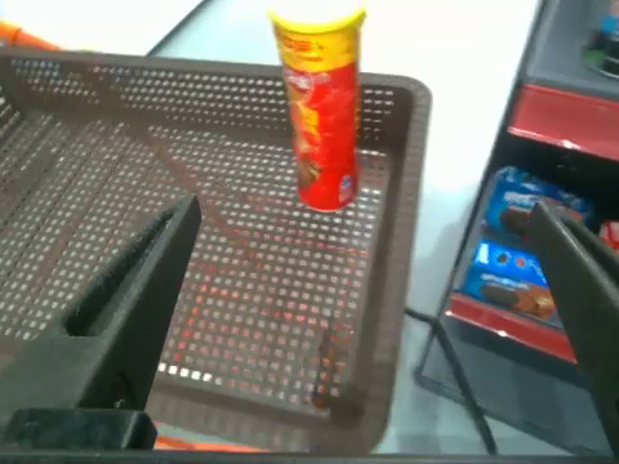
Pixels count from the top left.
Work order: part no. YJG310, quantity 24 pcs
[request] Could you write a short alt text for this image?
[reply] A robot gripper's view of a brown basket beside a small shelf of packaged goods.
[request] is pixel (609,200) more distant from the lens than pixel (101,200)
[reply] Yes
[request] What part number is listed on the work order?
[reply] The part number listed is YJG310.
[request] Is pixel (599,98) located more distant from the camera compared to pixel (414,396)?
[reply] No
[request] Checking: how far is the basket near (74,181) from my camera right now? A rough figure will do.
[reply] 48 cm
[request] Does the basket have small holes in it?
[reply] Yes, lots of them.
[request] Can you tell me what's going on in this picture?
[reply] A dark gripper is over a brown perforated basket with a red and yellow canister standing in it, and blue packages sit on a shelf to the right.
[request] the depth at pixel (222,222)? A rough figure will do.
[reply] 44 cm
